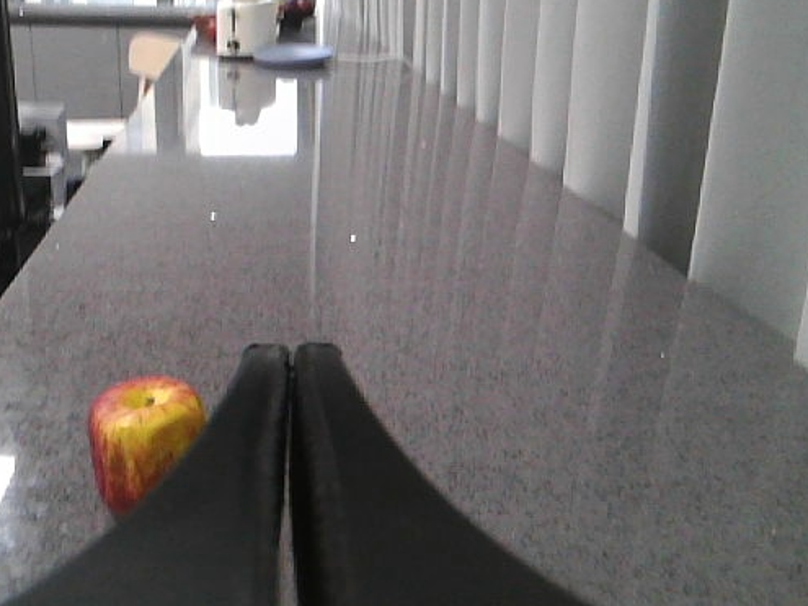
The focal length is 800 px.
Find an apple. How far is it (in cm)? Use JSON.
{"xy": [142, 423], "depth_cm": 43.1}
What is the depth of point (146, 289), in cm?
73.0
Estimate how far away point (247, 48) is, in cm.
217.8
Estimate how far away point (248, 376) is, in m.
0.109
